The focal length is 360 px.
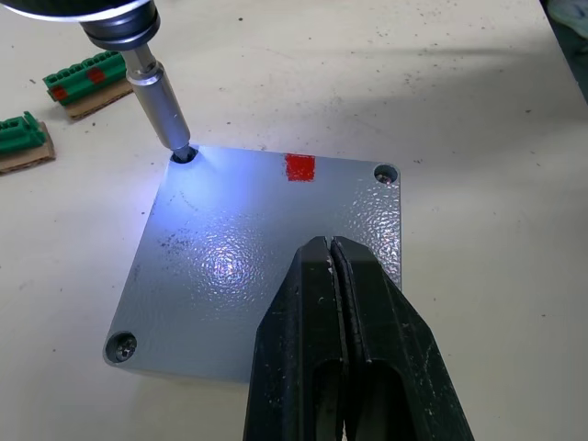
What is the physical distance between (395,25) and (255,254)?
20.6cm

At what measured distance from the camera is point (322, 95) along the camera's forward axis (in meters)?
0.210

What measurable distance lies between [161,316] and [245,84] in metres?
0.154

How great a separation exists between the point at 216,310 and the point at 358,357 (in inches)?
2.05

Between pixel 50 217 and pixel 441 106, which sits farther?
pixel 441 106

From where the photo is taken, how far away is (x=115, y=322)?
9.9 cm

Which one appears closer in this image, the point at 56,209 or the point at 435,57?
the point at 56,209

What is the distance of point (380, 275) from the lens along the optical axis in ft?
0.242

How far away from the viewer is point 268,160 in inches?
4.86

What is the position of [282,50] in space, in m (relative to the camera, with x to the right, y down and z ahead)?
(-0.007, -0.105, 0.224)

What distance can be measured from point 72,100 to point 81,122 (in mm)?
12

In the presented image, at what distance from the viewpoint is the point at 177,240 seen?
4.33 inches

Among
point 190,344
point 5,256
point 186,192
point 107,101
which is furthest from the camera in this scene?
point 107,101

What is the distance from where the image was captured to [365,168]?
0.122 meters

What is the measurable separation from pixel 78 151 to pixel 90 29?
0.438 ft

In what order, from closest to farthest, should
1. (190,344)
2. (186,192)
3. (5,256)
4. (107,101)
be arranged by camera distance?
(190,344) → (186,192) → (5,256) → (107,101)

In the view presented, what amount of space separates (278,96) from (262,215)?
0.386ft

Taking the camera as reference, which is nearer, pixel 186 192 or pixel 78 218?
pixel 186 192

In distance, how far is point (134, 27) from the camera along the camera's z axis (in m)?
0.081

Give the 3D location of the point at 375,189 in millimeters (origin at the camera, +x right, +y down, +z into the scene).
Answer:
(27, -10, 118)

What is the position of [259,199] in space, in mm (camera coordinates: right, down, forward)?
(-11, -6, 116)

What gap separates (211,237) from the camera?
0.110 metres

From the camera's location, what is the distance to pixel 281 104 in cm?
20.6
